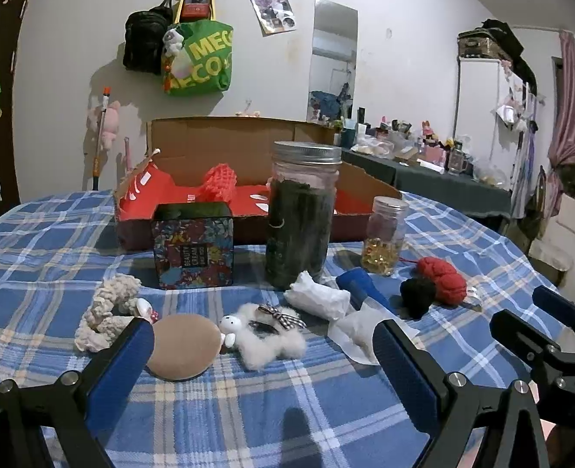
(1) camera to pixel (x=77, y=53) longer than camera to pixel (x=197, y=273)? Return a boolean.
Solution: true
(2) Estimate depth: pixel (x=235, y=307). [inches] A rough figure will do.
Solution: 8
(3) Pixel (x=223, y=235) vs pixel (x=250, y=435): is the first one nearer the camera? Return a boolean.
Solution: false
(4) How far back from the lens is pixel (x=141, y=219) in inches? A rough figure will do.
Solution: 9
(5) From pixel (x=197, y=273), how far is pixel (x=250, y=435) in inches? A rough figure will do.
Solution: 6
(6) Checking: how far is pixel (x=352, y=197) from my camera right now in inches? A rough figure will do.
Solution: 18
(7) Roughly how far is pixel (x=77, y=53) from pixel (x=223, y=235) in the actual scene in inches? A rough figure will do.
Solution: 59
